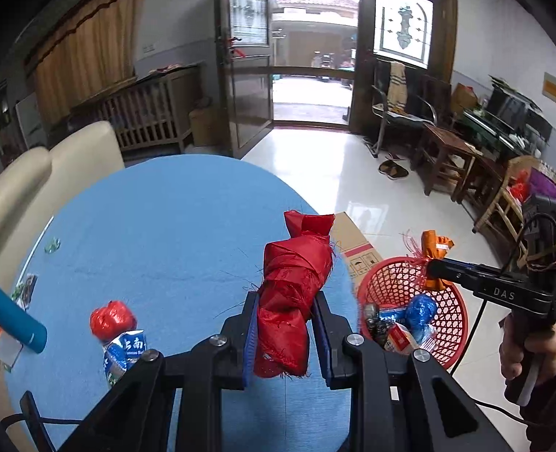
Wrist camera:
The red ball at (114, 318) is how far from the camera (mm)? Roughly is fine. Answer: 219 mm
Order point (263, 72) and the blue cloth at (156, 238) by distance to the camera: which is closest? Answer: the blue cloth at (156, 238)
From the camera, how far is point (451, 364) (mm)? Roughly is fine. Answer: 225 mm
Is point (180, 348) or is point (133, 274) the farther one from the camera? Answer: point (133, 274)
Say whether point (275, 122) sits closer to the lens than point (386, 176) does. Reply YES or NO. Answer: NO
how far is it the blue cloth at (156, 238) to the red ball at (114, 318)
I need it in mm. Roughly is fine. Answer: 188 mm
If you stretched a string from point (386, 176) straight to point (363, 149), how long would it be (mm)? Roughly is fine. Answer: 487 mm
